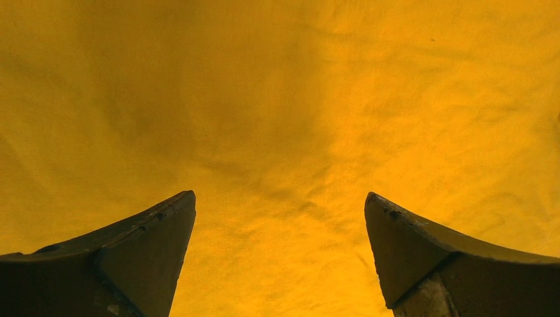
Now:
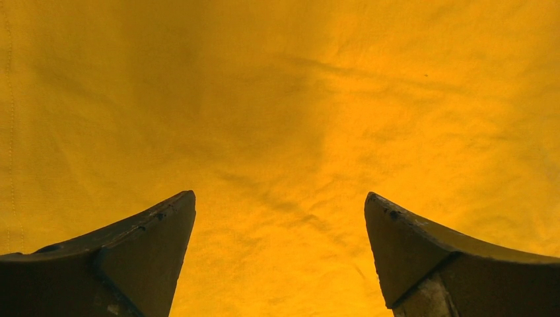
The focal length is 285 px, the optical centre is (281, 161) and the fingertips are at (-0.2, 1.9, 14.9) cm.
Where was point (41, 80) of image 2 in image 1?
out of view
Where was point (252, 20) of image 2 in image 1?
out of view
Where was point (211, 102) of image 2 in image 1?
[188, 77]
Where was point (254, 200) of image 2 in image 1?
[245, 190]
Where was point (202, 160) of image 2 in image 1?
[181, 147]
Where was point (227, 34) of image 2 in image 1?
out of view
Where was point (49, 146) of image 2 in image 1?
out of view
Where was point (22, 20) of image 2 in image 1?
out of view
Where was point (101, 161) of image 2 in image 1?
[60, 153]
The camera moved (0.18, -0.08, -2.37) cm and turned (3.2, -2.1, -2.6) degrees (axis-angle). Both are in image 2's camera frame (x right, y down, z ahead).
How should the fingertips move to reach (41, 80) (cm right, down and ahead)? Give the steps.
In image 1: out of view, so can't triangulate
Estimated depth ≈ 15.6 cm
Right of the camera ≈ -13.3 cm
Down from the camera ≈ -4.5 cm
Offset = (right, down, depth) - fingertips = (-13.3, -4.5, 15.6) - (-0.2, 1.9, 14.9) = (-13.1, -6.4, 0.7) cm
If I closed now, would that point be between the fingertips? no
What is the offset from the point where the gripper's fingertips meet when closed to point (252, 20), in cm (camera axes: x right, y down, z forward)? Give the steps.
In image 1: out of view, so can't triangulate
Estimated depth ≈ 16.9 cm
Right of the camera = (x - centre x) × depth / focal length = (252 - 281) × 16.9 / 285 = -1.7 cm
Down from the camera = (y - centre y) × depth / focal length = (20 - 161) × 16.9 / 285 = -8.4 cm
Offset = (right, down, depth) - fingertips = (-1.7, -8.4, 16.9) - (-0.2, 1.9, 14.9) = (-1.5, -10.3, 2.0) cm
If I closed now, would that point be between the fingertips? no
